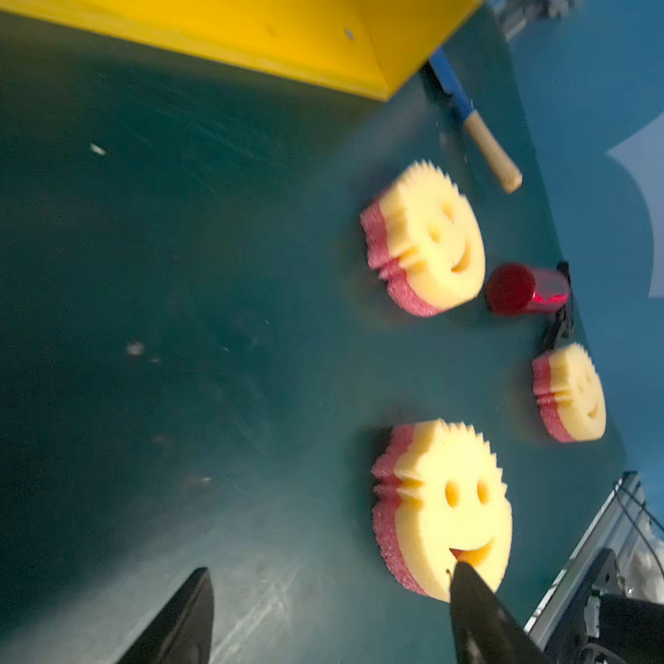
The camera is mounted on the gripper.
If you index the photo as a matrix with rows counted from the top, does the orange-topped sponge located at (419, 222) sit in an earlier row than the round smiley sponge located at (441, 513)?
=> yes
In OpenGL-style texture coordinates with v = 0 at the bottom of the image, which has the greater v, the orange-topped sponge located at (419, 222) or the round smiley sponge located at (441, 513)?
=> the orange-topped sponge
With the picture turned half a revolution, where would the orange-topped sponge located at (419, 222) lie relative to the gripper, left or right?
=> left
